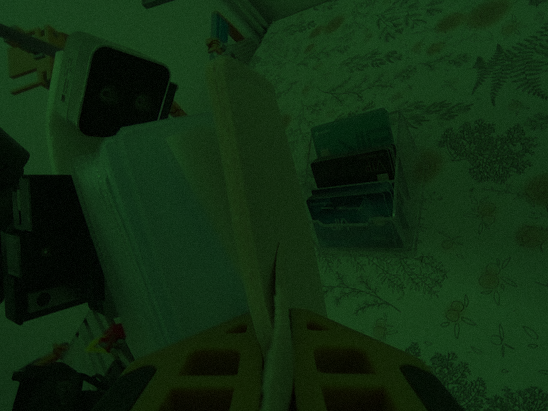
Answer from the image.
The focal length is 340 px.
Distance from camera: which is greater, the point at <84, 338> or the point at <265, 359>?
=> the point at <84, 338>
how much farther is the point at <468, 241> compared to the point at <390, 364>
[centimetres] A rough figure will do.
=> ~21 cm
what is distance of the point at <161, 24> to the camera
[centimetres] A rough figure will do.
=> ~70 cm
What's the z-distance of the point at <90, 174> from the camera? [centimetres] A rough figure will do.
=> ~11 cm
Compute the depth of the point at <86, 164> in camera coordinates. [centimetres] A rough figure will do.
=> ~11 cm
